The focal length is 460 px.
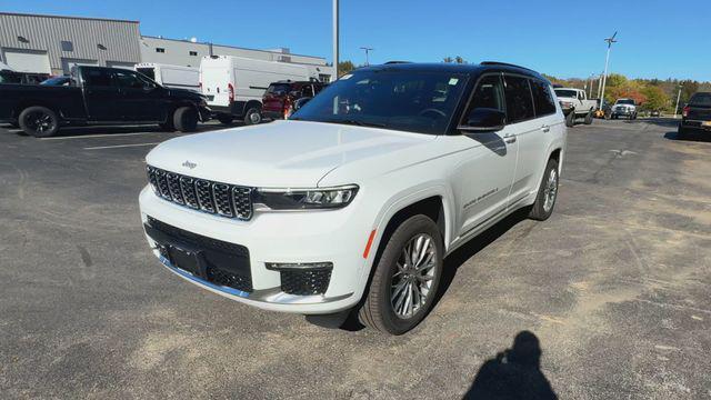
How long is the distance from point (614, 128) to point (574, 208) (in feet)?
67.2

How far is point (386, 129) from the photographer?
3.39 metres

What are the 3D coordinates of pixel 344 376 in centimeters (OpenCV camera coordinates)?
(-6, 100, 262)

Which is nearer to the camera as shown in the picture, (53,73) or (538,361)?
(538,361)

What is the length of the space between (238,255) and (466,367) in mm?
1471

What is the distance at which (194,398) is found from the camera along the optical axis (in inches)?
95.5

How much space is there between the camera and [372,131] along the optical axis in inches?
131

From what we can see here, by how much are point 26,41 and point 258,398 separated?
160ft

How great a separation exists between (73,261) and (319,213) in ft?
9.67

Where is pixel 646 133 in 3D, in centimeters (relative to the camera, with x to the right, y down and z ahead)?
(1283, -292, 2038)

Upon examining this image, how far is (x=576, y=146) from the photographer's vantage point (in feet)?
46.9

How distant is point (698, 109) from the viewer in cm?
1645

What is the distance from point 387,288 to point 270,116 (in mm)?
14001

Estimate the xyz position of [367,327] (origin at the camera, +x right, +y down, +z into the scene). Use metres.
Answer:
(0.08, 0.84, 3.06)

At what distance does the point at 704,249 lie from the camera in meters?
4.84

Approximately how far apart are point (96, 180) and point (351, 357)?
6124 mm

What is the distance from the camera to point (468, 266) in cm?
421

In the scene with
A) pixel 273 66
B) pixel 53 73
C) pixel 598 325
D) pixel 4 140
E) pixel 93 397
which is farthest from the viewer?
pixel 53 73

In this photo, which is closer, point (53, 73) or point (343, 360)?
point (343, 360)

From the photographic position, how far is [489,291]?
3701mm

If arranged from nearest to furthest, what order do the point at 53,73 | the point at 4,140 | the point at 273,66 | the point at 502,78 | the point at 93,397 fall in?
1. the point at 93,397
2. the point at 502,78
3. the point at 4,140
4. the point at 273,66
5. the point at 53,73

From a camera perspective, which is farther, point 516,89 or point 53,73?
point 53,73

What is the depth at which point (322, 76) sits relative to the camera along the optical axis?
45625 millimetres
